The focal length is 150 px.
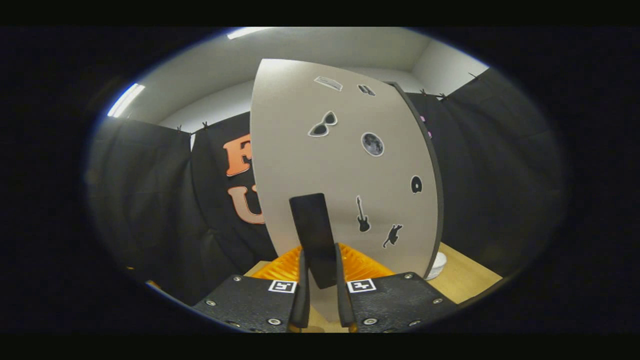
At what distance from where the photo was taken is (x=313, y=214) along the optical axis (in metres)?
0.136

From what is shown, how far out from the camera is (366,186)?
16.1 cm

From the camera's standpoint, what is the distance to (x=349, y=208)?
0.157m

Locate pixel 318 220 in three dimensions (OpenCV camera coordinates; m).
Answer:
(-0.001, 0.030, 0.137)

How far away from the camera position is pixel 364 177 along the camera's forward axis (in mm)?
160

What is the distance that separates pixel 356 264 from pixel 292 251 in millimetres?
59

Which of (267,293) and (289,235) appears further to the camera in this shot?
(289,235)

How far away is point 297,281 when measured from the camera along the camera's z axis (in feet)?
0.256

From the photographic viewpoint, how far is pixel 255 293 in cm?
5.5

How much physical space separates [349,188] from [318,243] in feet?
0.228

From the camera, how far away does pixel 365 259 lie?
0.338 ft

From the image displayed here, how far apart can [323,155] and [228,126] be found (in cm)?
64.8

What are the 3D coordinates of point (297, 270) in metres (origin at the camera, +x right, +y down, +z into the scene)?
(-0.016, 0.063, 0.092)

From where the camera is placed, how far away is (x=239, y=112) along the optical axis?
0.741 metres

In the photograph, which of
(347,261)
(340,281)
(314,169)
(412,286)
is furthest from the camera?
(314,169)

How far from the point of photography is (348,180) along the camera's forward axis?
15.6 centimetres

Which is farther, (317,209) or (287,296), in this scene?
(317,209)

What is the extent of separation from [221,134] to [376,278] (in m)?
0.756

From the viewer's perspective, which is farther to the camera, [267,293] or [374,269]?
[374,269]

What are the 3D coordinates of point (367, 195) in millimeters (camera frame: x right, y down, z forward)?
(52, 5, 162)

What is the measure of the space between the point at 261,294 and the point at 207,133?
76.5 centimetres

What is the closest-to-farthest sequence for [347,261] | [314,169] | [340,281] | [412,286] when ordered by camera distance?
[412,286] → [340,281] → [347,261] → [314,169]

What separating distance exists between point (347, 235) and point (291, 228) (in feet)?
0.199
